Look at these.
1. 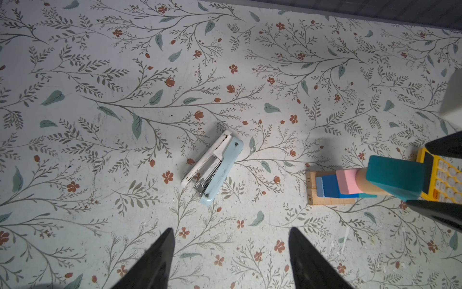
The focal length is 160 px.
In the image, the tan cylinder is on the right.
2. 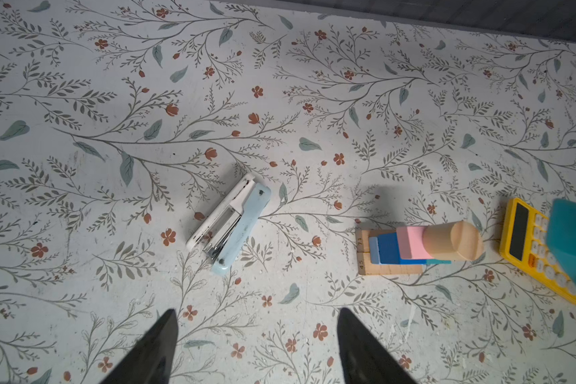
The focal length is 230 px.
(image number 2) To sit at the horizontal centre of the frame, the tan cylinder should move left.
